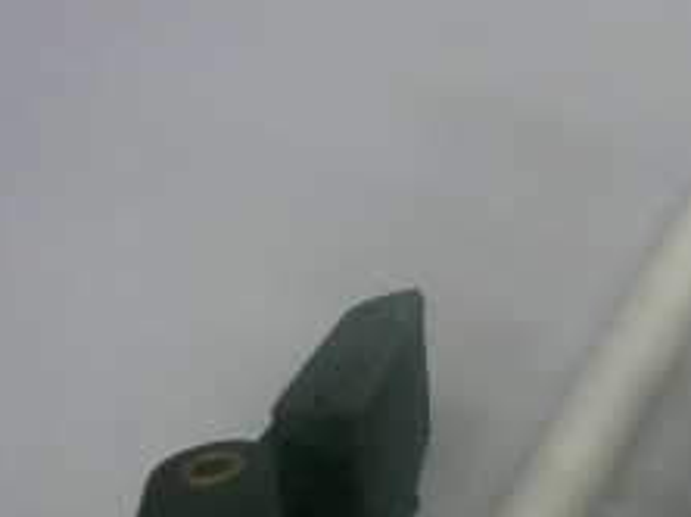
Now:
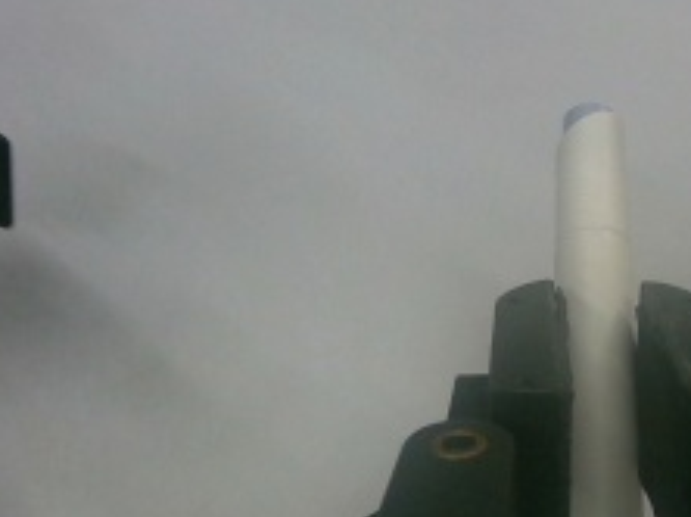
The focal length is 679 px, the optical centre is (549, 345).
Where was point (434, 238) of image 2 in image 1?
[149, 227]
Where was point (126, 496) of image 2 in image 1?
out of view
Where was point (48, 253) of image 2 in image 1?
out of view
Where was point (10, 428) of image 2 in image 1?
out of view
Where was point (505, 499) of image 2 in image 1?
on the gripper
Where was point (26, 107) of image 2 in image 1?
out of view
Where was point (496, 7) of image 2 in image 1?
out of view
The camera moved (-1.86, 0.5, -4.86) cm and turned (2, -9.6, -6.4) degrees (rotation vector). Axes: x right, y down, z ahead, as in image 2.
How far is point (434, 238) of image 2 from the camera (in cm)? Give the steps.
In image 1: (149, 227)
Lens distortion: small
With the camera's turn undone = (149, 227) rotated by (-2, 9.6, 6.4) degrees = (304, 225)
Shift in x = 304 - 434 = -130 px
Pixels from centre = 304 - 549 = -245 px
Depth = (focal length × move right - pixels from centre × move ahead) / shift = (679 × (-1.86) - (-245) × (-4.86)) / (-130) = (-1262.94 - 1190.7) / (-130) = -2453.64 / (-130) = 18.9 cm
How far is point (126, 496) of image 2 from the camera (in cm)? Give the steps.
In image 1: out of view, so can't triangulate
Estimated depth ≈ 15.3 cm
